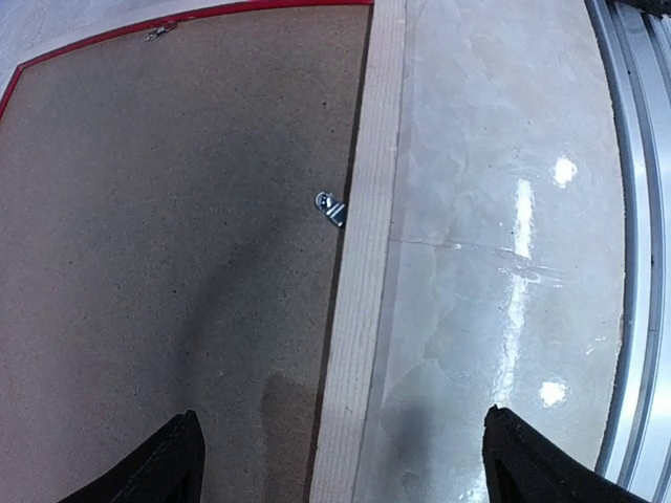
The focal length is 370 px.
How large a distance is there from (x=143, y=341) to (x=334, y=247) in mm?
98

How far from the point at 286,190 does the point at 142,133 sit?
3.63 inches

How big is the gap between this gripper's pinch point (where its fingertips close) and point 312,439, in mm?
50

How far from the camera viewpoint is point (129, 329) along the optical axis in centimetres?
15.3

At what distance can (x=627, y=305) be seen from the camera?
12.7cm

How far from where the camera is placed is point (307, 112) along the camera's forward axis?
0.527 feet

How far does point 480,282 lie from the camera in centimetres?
14.1

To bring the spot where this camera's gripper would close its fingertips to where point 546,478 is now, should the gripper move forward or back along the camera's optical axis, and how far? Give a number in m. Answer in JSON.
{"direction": "back", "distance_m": 0.037}

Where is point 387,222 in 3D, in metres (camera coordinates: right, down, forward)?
(0.019, -0.011, 0.140)

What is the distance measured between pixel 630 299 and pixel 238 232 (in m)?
0.177

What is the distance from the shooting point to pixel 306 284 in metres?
0.146

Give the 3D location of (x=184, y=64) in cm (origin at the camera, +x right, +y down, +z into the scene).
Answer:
(-8.6, -10.5, 17.8)

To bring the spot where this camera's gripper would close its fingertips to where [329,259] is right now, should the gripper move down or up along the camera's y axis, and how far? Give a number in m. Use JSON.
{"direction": "up", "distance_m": 0.048}

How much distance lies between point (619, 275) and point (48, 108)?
0.354 m

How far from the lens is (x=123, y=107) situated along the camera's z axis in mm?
179

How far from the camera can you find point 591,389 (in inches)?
4.87

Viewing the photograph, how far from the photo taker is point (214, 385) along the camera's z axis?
143 millimetres

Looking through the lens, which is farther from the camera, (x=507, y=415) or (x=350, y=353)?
(x=350, y=353)

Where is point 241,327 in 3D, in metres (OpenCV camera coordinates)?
(-0.039, 0.031, 0.147)

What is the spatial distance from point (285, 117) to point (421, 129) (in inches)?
2.45

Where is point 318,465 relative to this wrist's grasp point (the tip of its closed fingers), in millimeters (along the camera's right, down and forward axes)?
(-8, 32, 33)

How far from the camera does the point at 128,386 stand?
148 mm

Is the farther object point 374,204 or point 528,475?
point 374,204

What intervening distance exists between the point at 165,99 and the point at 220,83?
0.034 m

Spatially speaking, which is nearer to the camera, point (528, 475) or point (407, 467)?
point (528, 475)
